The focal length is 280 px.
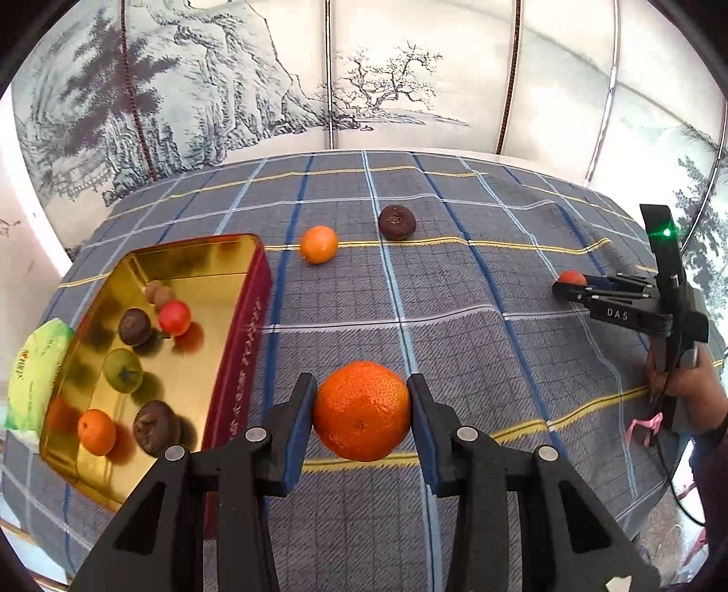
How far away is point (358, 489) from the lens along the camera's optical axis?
0.14m

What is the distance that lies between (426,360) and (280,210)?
0.27 meters

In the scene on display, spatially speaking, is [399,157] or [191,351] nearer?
[191,351]

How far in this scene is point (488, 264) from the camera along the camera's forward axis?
27.6cm

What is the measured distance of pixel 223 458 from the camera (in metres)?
0.06

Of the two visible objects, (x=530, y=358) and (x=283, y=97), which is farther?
(x=283, y=97)

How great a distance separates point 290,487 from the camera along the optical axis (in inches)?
2.46

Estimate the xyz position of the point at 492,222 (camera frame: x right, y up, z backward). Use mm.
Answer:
(176, 119, -337)

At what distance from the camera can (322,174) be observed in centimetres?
42.7

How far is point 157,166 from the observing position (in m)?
0.51

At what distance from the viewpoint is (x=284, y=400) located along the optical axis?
0.593 feet

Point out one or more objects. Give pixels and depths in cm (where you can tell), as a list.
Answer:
- dark brown fruit (396, 222): 28.8 cm
- green packet (36, 364)
- tomato (572, 277): 23.3 cm
- cloth (455, 319): 22.4 cm
- orange mandarin (362, 410): 9.0 cm
- red toffee tin (236, 345): 16.2 cm

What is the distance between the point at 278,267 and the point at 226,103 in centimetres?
53.9

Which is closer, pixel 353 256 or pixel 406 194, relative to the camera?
pixel 353 256

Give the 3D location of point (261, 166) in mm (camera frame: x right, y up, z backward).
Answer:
(-197, 281, -473)

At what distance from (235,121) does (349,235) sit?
515 millimetres

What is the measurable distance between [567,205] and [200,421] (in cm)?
64.0

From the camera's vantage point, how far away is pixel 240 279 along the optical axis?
255mm
